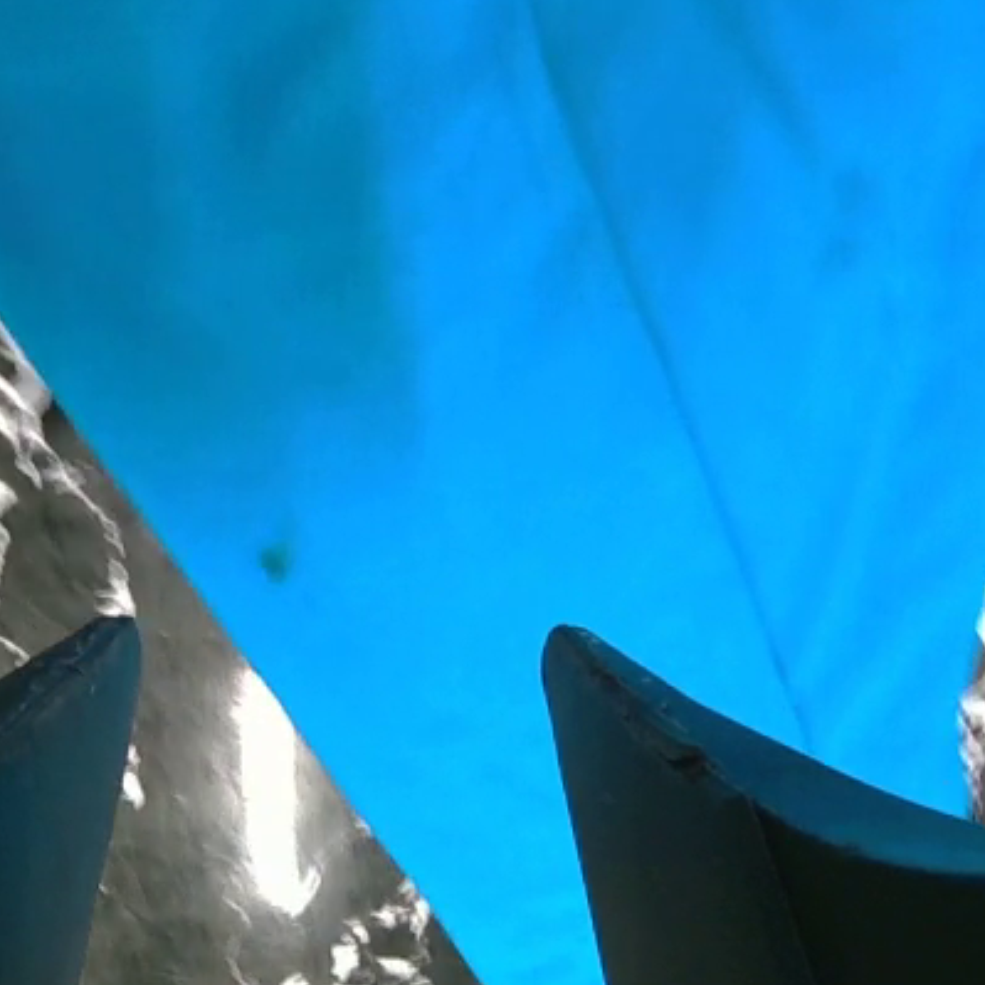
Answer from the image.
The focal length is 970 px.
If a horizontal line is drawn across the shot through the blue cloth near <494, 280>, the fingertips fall below it.
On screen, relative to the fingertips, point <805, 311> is higher.
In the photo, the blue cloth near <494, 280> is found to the right of the gripper.
